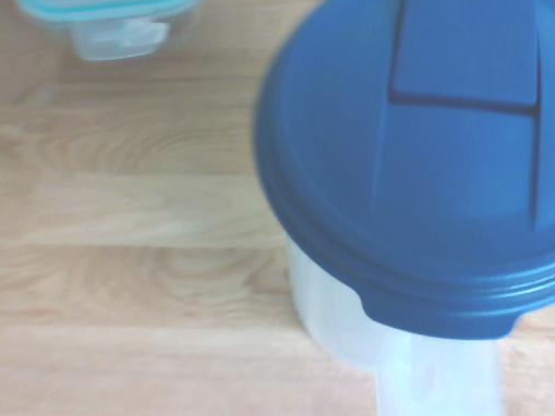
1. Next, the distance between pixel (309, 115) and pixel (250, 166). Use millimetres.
210
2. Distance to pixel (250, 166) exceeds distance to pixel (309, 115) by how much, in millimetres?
208
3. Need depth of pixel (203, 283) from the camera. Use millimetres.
410
